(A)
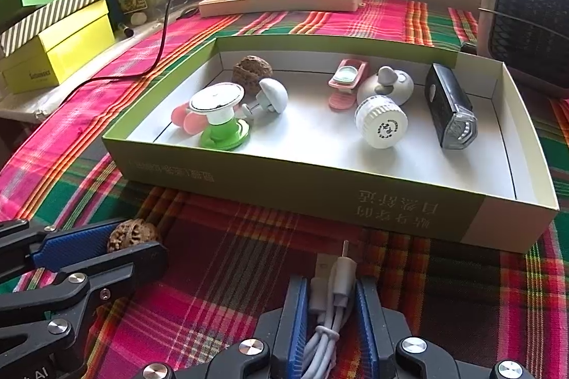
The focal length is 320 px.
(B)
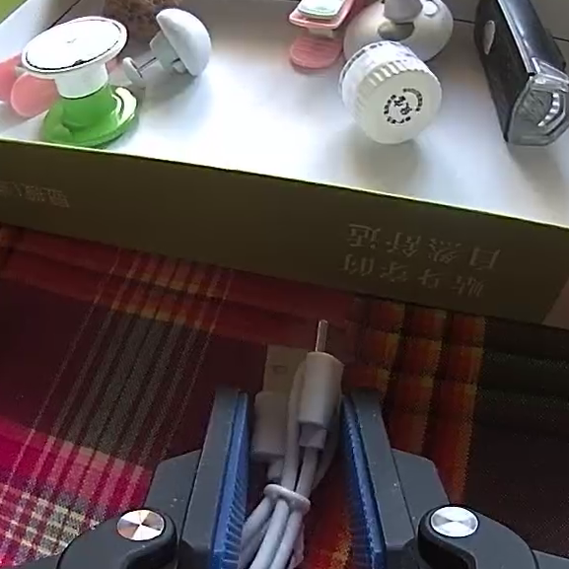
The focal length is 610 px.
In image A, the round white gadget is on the right.
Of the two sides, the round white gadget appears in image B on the right.
